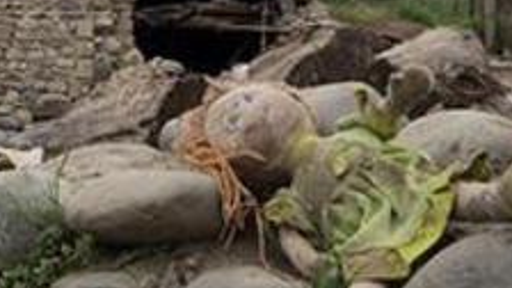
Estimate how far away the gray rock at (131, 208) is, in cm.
233.4
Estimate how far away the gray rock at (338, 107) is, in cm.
268.1
